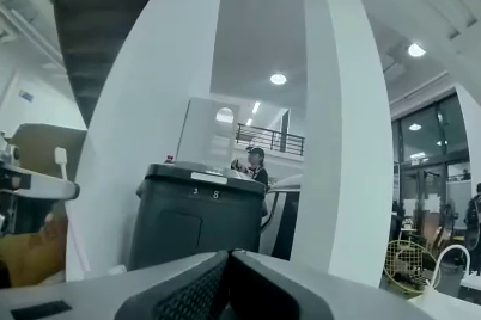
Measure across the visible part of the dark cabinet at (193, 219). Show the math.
Physical size ≈ 50.8 cm
Edges: (137, 212), (260, 228)
Size in pixels = sqrt((260 - 137)^2 + (228 - 212)^2) = 124 px
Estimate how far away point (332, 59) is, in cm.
52.7
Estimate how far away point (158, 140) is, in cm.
121.0
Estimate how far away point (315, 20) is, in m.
0.686
